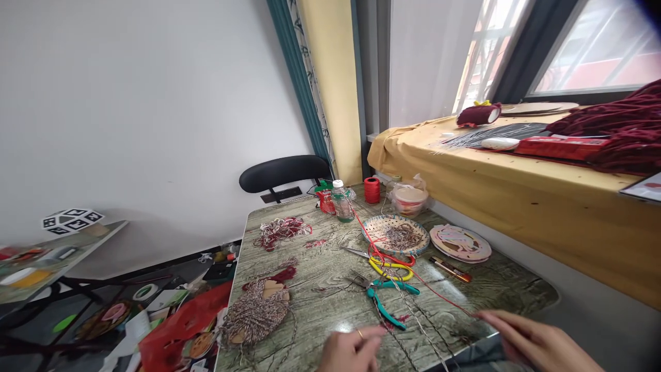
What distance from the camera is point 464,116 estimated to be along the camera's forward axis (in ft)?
1.693

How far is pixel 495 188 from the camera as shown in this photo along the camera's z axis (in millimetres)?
321

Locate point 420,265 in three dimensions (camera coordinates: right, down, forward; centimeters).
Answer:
(23.1, 27.2, 41.9)

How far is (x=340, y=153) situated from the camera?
70.8 centimetres

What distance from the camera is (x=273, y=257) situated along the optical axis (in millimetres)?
511

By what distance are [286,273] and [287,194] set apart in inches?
28.46

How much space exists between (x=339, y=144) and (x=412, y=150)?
0.989ft

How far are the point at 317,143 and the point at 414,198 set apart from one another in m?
0.592

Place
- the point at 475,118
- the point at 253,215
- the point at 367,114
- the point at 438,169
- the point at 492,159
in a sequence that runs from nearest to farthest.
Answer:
1. the point at 492,159
2. the point at 438,169
3. the point at 475,118
4. the point at 367,114
5. the point at 253,215

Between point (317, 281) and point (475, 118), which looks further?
point (475, 118)

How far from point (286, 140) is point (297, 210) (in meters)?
0.499

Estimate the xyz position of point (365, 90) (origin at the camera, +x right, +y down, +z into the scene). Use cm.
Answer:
(13.5, -48.7, 62.1)

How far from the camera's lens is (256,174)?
78.6cm

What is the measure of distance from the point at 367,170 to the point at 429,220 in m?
0.406

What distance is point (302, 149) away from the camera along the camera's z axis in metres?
0.896

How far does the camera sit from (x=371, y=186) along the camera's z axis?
62.5 centimetres

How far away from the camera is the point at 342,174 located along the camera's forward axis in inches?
31.55

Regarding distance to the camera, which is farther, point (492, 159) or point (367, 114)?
point (367, 114)

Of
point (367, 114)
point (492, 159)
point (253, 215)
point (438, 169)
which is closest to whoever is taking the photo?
point (492, 159)

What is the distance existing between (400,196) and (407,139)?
0.236 m

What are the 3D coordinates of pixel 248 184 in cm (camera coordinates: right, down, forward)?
(-41.1, -1.3, 81.2)

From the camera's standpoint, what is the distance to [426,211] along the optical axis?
0.595m

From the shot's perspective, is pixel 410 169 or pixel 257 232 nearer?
pixel 410 169
